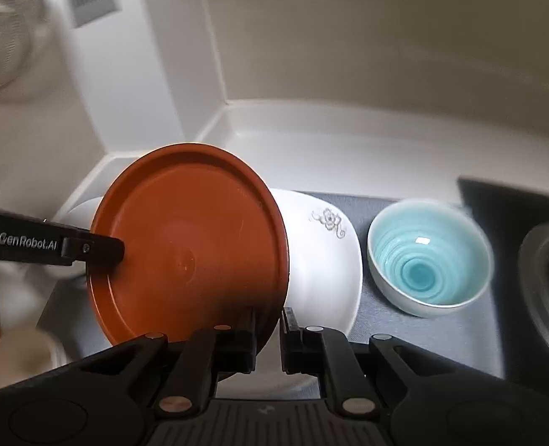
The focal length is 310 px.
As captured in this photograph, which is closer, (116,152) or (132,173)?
(132,173)

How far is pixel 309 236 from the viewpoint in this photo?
1.025 ft

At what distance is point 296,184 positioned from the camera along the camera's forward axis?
404mm

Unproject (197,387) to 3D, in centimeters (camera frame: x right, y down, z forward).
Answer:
(-1.7, 3.6, 6.1)

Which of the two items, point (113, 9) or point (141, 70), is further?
point (141, 70)

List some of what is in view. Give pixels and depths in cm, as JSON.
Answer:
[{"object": "turquoise bowl", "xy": [428, 256], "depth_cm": 29.1}, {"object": "cream bowl", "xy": [21, 357], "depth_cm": 21.1}, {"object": "white plates", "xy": [319, 252], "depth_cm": 29.9}, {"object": "plate", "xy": [189, 244], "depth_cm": 17.6}]

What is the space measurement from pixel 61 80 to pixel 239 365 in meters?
0.42

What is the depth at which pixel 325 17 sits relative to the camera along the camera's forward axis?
355 mm

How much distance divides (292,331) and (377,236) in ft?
0.66

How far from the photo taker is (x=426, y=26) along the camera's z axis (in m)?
0.32

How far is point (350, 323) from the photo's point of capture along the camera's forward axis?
0.743ft

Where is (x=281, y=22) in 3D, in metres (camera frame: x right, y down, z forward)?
(0.011, -0.281, 0.374)

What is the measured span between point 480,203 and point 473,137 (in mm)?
130

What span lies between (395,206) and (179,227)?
20.7 cm

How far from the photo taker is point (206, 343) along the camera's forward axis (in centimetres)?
8.5

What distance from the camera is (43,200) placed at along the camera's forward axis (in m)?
0.32

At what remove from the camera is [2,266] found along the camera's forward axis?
0.965ft

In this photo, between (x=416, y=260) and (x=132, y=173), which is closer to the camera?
(x=132, y=173)
